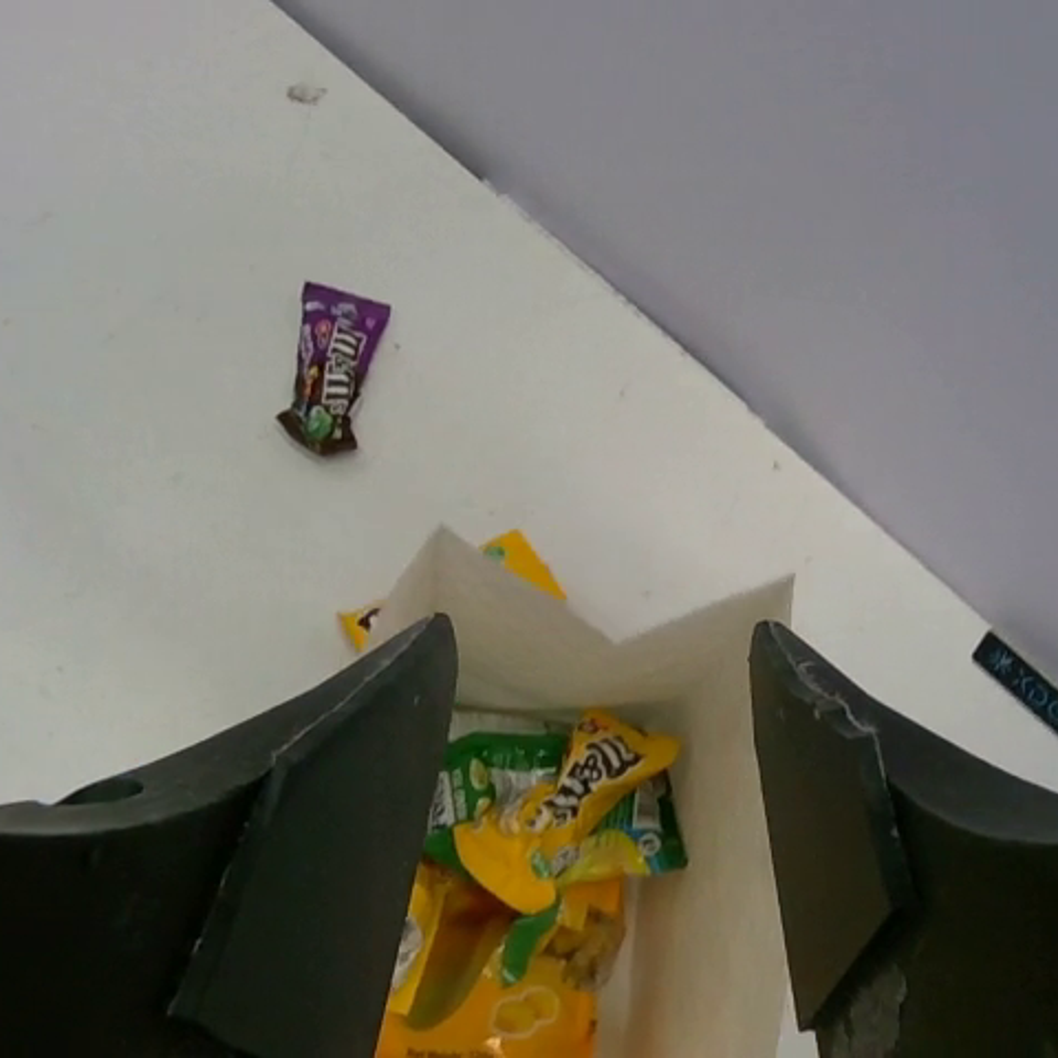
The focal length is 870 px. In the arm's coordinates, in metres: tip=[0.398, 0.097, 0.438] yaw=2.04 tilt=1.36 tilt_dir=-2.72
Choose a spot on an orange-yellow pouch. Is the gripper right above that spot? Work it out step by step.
Orange-yellow pouch: pixel (494, 992)
Where the gripper would land: (474, 855)
Error right in the picture ≈ 0.017 m
Error up in the picture ≈ -0.061 m
Picture right, in the arm's axes = (cos(yaw), sin(yaw)) = (cos(2.04), sin(2.04)) = (-0.452, 0.892)
Picture up, in the arm's axes = (-sin(yaw), cos(yaw)) = (-0.892, -0.452)
Move = error right · picture right + error up · picture up = 0.017 · (-0.452, 0.892) + (-0.061) · (-0.892, -0.452) = (0.047, 0.043) m
Goal = tip + move = (0.398, 0.097) + (0.047, 0.043) = (0.445, 0.140) m
Length of the move = √(0.047² + 0.043²) = 0.064 m
Lined up (within 0.02 m)? 0.064 ≥ 0.02, so no
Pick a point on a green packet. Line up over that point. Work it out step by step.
Green packet: pixel (479, 776)
Where the gripper would land: (474, 855)
Error right in the picture ≈ 0.000 m
Error up in the picture ≈ 0.040 m
Picture right, in the arm's axes = (cos(yaw), sin(yaw)) = (cos(2.04), sin(2.04)) = (-0.452, 0.892)
Picture up, in the arm's axes = (-sin(yaw), cos(yaw)) = (-0.892, -0.452)
Move = error right · picture right + error up · picture up = 0.000 · (-0.452, 0.892) + 0.040 · (-0.892, -0.452) = (-0.036, -0.018) m
Goal = tip + move = (0.398, 0.097) + (-0.036, -0.018) = (0.362, 0.079) m
Length of the move = √((-0.036)² + (-0.018)²) = 0.040 m
Already lined up (within 0.02 m)? 0.040 ≥ 0.02, so no
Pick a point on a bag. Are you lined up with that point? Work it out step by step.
Bag: pixel (715, 728)
Where the gripper would land: (474, 855)
Error right in the picture ≈ 0.100 m
Error up in the picture ≈ 0.050 m
Picture right, in the arm's axes = (cos(yaw), sin(yaw)) = (cos(2.04), sin(2.04)) = (-0.452, 0.892)
Picture up, in the arm's axes = (-sin(yaw), cos(yaw)) = (-0.892, -0.452)
Move = error right · picture right + error up · picture up = 0.100 · (-0.452, 0.892) + 0.050 · (-0.892, -0.452) = (-0.090, 0.067) m
Goal = tip + move = (0.398, 0.097) + (-0.090, 0.067) = (0.308, 0.164) m
Length of the move = √((-0.090)² + 0.067²) = 0.112 m
Lined up (within 0.02 m)? 0.112 ≥ 0.02, so no
